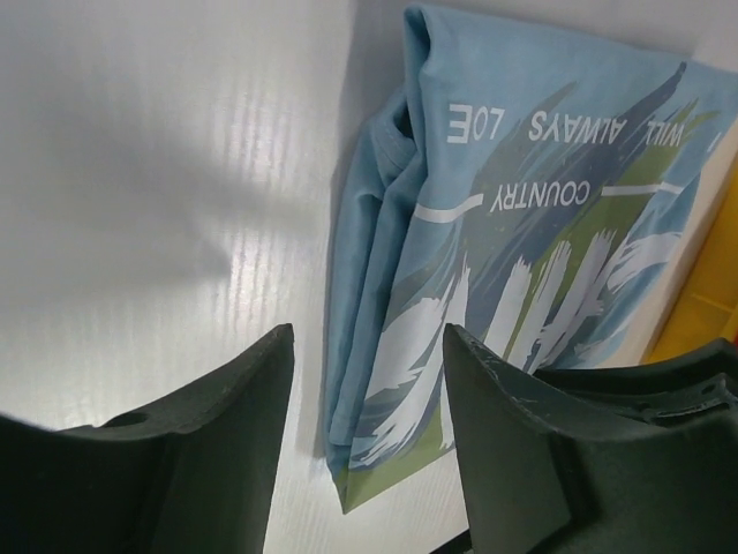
Can you tell how far the folded light blue t-shirt near [519, 221] is from the camera, in centimetres? Return JSON. Answer: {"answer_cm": 20.6}
Can you tell how far the surface at [291, 346] is from the camera, in centimetres? Return JSON. Answer: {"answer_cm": 14.1}
Can you tell how far the surface at [126, 152] is from the camera, in centimetres? Return JSON. Answer: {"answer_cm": 11.9}
Can you tell how far the surface at [271, 208] is from the camera, in centimetres? Return JSON. Answer: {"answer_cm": 15.0}
Can you tell how far the surface at [83, 176] is from the camera, in centimetres? Return JSON. Answer: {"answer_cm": 11.5}
